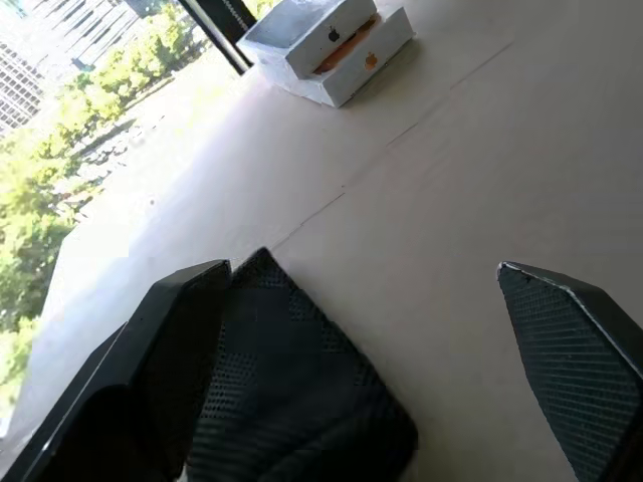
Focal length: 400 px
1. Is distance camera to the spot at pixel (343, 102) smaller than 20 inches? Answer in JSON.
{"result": true}
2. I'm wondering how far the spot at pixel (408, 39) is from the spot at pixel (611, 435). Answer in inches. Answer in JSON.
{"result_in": 13.6}
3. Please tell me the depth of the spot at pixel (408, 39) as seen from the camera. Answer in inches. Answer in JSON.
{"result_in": 13.3}
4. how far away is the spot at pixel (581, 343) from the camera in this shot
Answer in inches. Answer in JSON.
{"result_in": 2.7}
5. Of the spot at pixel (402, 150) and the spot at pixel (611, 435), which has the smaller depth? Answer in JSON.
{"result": "spot at pixel (611, 435)"}
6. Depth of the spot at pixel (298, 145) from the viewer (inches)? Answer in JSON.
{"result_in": 12.8}
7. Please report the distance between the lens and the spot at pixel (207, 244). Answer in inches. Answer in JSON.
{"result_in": 12.1}
